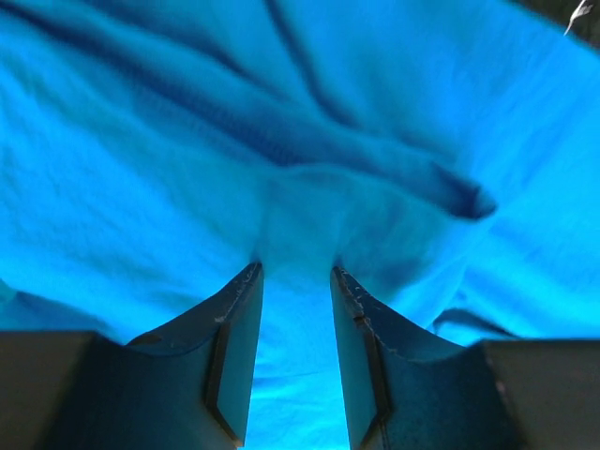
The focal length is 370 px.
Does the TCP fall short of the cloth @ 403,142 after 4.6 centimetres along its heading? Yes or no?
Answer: no
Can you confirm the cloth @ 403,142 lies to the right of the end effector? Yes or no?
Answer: yes
